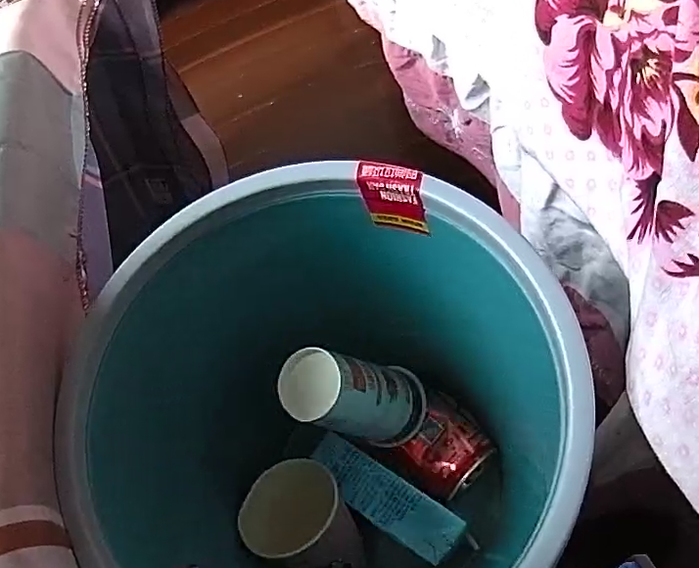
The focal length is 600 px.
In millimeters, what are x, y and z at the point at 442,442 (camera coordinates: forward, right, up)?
(404, 65, -109)

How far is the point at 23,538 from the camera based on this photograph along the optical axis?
0.182 m

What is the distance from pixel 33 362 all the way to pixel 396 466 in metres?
0.265

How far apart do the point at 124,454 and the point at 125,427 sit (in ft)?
0.046

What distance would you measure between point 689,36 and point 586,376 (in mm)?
132

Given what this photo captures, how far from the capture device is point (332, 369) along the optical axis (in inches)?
12.51

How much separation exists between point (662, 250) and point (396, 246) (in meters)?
0.140

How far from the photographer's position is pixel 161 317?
0.982ft

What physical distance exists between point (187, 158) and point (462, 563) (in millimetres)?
503

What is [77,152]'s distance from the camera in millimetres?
352

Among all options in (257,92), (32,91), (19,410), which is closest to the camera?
(19,410)

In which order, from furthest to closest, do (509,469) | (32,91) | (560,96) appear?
(509,469) > (32,91) > (560,96)

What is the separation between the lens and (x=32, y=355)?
0.236 m

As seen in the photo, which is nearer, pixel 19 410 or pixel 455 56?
pixel 19 410

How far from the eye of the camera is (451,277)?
0.990 feet

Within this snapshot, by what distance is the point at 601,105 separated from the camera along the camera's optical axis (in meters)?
0.244

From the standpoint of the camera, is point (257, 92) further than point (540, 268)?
Yes

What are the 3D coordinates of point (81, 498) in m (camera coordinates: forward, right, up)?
(0.233, -0.120, -0.088)

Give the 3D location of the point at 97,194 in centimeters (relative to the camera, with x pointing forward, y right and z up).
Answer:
(37.4, -16.6, 6.5)

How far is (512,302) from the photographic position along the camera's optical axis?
0.860ft

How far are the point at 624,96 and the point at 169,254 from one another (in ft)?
0.714

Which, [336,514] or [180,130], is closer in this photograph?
[336,514]

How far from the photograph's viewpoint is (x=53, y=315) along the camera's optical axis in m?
0.263
